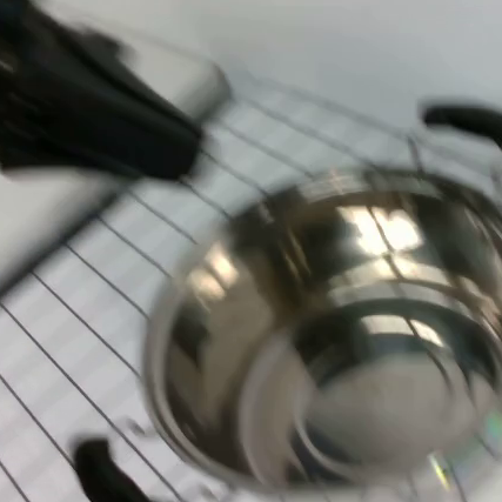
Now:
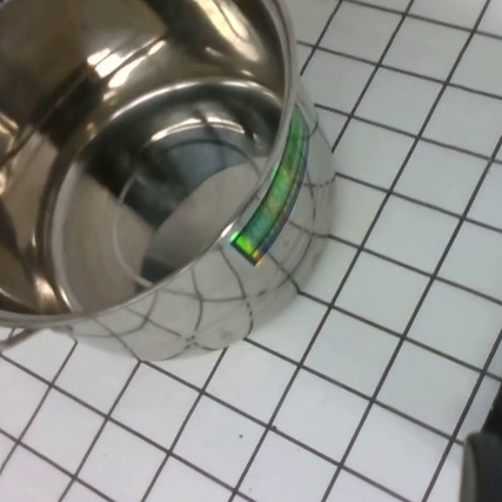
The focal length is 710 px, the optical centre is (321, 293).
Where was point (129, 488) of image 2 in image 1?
out of view
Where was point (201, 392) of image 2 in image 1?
out of view
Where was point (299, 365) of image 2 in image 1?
out of view
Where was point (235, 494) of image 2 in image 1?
out of view
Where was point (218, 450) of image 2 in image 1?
out of view
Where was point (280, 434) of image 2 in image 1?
out of view
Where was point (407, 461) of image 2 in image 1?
out of view
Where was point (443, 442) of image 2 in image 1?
out of view
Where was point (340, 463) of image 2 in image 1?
out of view
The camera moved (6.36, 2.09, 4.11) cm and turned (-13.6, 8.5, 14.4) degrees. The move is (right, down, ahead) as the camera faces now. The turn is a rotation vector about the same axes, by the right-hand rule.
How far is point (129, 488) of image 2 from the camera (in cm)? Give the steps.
In image 1: out of view, so can't triangulate
Depth by eye ~ 42.2 cm
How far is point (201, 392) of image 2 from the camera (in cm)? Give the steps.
In image 1: out of view, so can't triangulate
Depth by eye ~ 42.9 cm
